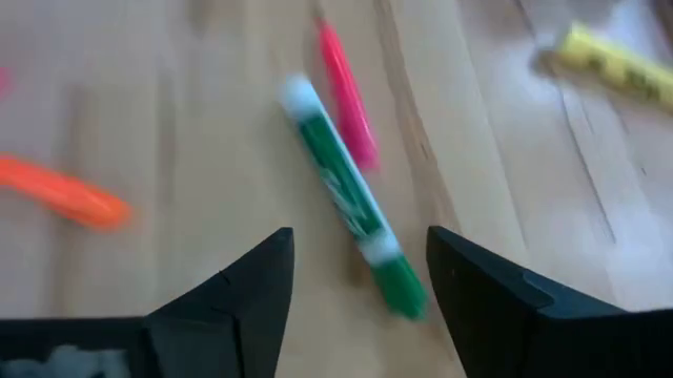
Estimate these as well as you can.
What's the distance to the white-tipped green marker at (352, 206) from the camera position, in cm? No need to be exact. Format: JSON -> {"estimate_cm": 15}
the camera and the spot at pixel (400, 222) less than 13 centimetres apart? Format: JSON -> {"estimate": false}
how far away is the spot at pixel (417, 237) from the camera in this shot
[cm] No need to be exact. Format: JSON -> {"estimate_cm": 17}
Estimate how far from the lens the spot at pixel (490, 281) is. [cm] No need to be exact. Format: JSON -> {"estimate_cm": 7}
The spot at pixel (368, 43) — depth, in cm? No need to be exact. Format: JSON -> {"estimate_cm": 20}
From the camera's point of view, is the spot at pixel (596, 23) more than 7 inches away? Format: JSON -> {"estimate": true}
